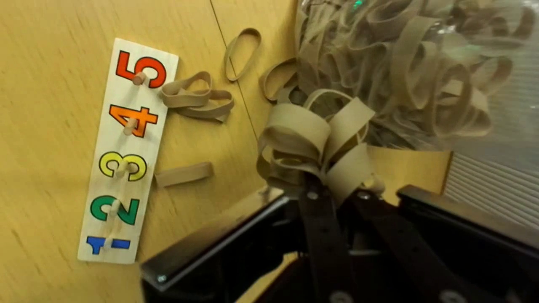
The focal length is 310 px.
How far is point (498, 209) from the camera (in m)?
0.346
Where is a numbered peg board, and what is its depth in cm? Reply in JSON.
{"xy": [132, 102], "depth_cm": 27.6}
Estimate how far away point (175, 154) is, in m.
0.311
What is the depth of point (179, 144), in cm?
30.9
